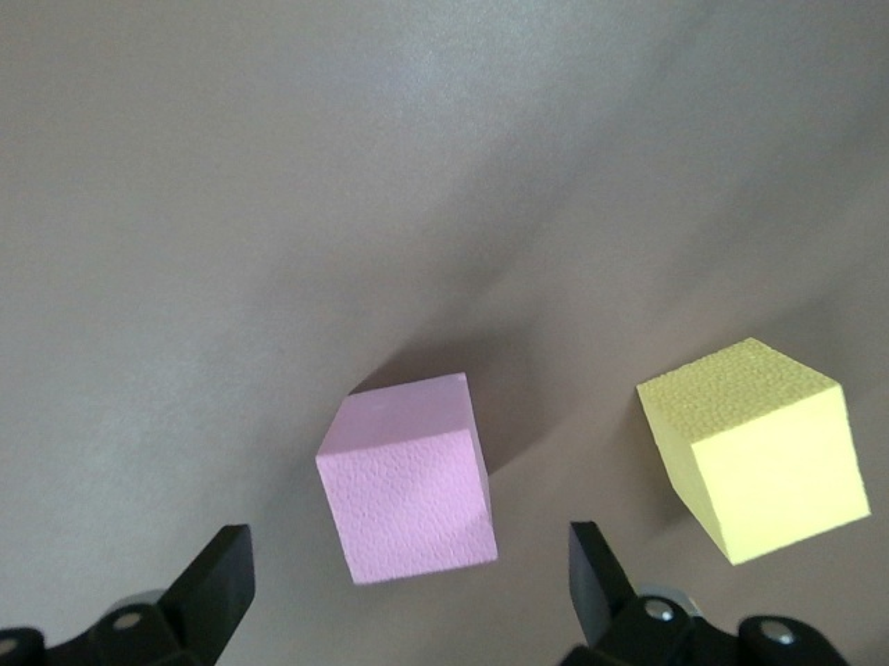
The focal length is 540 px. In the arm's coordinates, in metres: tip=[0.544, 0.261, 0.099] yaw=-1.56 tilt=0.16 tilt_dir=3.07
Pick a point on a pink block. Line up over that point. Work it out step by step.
Pink block: pixel (407, 479)
Where the gripper would land: (418, 467)
Gap right in the image: about -0.005 m
Gap up in the image: about -0.005 m
Image right, in the arm's axes = (cos(yaw), sin(yaw)) = (cos(-1.56), sin(-1.56)) = (0.011, -1.000)
Image up, in the arm's axes = (-sin(yaw), cos(yaw)) = (1.000, 0.011)
Move = gap right * image right + gap up * image up = -0.005 * (0.011, -1.000) + (-0.005) * (1.000, 0.011) = (-0.005, 0.005) m
Goal = tip + move = (0.544, 0.261) + (-0.005, 0.005) = (0.539, 0.266) m
Length of the move = sqrt((-0.005)^2 + 0.005^2) = 0.007 m
Lined up to begin with (within 0.02 m)? 0.007 < 0.02, so yes
